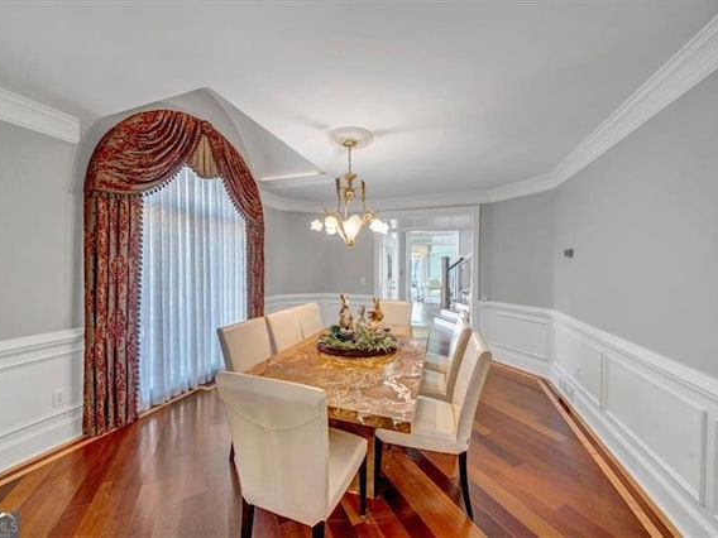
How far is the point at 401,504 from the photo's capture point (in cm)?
189

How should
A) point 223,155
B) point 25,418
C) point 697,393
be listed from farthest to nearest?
point 223,155 > point 25,418 > point 697,393

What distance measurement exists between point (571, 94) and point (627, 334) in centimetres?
167

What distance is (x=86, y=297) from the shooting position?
243 centimetres

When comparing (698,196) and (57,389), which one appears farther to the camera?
(57,389)

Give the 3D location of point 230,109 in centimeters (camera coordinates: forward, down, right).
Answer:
(371, -182, -147)

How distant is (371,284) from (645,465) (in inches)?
157

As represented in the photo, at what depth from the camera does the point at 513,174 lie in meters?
4.08

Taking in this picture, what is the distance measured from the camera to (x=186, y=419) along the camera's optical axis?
2807mm

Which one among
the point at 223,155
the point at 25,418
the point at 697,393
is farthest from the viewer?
the point at 223,155

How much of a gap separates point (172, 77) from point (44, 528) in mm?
2516

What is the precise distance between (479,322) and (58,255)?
4.80m

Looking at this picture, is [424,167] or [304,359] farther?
[424,167]

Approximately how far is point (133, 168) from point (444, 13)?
2471mm

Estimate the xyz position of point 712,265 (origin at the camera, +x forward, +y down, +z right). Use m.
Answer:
(1.65, -0.02, 1.67)

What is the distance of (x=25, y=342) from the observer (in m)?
2.13

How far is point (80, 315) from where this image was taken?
8.02ft

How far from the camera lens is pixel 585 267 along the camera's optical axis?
10.2ft

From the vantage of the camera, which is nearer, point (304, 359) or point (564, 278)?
point (304, 359)

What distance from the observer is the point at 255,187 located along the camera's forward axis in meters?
4.11

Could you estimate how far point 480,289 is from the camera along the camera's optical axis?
16.2ft

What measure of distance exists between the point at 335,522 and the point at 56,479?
5.83 ft

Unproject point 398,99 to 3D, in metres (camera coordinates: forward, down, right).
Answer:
(2.22, -1.13, 0.26)
